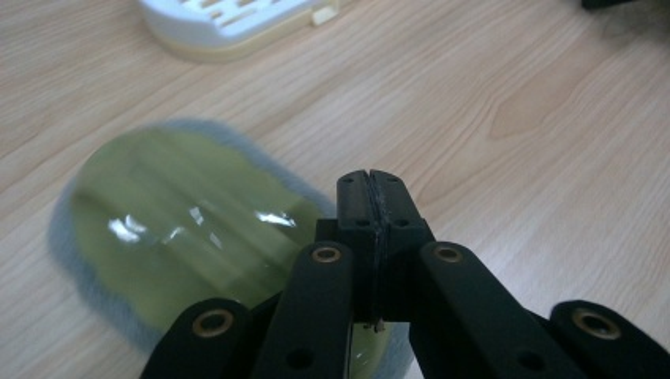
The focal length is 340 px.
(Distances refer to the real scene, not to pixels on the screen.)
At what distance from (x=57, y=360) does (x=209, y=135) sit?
103 millimetres

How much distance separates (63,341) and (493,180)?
0.637 feet

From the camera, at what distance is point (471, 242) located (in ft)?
0.518

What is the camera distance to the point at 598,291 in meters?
0.156

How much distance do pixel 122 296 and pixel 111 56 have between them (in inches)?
4.81

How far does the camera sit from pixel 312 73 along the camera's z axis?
185 millimetres

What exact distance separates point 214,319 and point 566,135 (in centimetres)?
20.5

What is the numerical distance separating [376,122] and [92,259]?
13.9cm

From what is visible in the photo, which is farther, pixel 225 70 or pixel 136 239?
pixel 225 70

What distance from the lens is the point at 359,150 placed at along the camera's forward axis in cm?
17.0

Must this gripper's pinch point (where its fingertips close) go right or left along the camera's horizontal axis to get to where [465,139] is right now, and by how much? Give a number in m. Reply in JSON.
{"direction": "right", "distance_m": 0.059}

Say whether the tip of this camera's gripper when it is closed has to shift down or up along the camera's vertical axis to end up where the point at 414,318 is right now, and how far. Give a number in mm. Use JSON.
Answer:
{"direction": "down", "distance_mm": 22}

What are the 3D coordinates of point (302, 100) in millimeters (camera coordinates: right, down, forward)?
(-17, -46, 177)

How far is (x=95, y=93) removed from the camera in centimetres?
16.4

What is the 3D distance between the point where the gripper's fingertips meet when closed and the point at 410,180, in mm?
60

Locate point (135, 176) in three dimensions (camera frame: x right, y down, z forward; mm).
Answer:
(-82, -6, 140)

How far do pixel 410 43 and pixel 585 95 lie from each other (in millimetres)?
110

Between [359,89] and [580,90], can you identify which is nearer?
[359,89]

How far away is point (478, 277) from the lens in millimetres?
67

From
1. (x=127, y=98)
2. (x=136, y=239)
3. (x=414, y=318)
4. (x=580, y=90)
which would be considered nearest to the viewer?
(x=414, y=318)

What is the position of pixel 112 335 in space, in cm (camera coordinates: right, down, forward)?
(-8.2, 5.4, 12.6)

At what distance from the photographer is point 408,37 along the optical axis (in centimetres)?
20.3

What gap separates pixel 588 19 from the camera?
23.1cm

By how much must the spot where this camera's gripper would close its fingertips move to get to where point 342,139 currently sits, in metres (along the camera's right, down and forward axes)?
(-0.006, -0.032, 0.057)

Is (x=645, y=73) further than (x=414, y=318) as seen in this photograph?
Yes

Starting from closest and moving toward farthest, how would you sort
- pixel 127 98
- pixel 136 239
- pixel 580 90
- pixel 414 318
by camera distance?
pixel 414 318 < pixel 136 239 < pixel 127 98 < pixel 580 90

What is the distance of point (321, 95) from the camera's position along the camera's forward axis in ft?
0.589
